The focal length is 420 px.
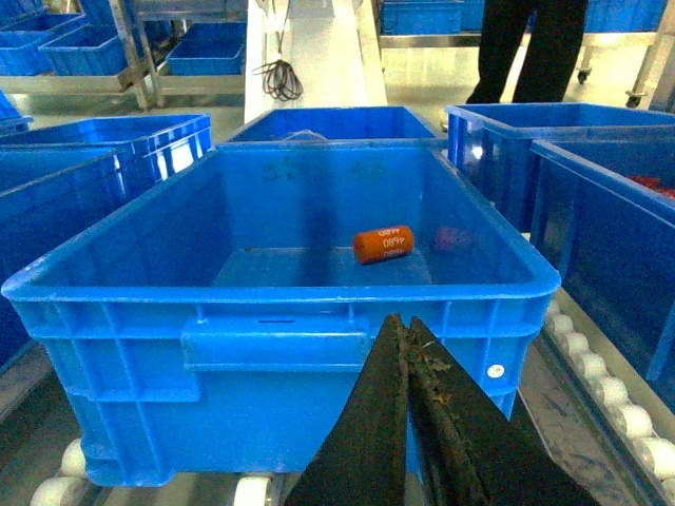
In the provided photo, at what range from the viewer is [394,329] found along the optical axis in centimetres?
9.3

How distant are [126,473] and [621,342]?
0.472 metres

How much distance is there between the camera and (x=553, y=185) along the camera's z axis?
57.8 centimetres

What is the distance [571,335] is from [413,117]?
0.566 meters

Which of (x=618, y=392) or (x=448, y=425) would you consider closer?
(x=448, y=425)

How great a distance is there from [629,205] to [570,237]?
124 millimetres

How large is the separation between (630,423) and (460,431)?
0.398 metres

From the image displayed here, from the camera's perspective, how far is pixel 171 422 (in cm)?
27.3

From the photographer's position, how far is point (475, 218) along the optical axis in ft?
1.224

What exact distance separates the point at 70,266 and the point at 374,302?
0.217 m

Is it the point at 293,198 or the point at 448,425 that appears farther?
the point at 293,198

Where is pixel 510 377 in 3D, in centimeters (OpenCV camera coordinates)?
(10.5, 7.3, 26.4)

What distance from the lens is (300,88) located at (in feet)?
4.947

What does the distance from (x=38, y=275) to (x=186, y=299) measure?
113 mm

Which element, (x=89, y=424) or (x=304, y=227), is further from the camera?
(x=304, y=227)

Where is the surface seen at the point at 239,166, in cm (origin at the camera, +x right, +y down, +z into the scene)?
(-15.5, -14.4, 62.7)

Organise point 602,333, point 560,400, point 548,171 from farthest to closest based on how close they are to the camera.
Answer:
point 548,171
point 602,333
point 560,400

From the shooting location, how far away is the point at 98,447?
293mm

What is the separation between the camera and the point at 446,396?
0.235ft

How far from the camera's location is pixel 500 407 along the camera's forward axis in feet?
0.898

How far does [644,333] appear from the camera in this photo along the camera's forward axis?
1.319 feet

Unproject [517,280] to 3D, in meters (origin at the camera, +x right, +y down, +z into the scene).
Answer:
(0.112, 0.012, 0.274)

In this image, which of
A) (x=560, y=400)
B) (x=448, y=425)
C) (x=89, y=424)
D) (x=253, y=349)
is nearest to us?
(x=448, y=425)
